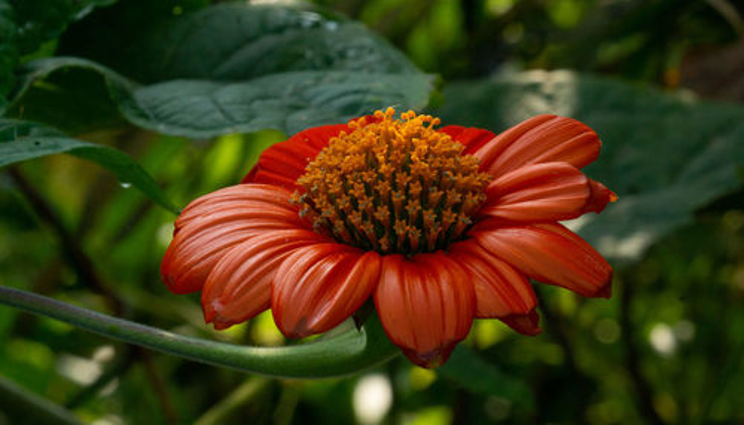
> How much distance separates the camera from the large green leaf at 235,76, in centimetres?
about 21.2 cm
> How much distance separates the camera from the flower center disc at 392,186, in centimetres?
about 16.5 cm
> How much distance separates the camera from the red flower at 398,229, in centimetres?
about 15.7 cm
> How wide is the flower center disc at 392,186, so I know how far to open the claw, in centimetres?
about 3.0 cm
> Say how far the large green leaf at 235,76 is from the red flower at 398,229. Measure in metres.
about 0.070 m
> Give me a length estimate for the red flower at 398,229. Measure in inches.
about 2.6 in
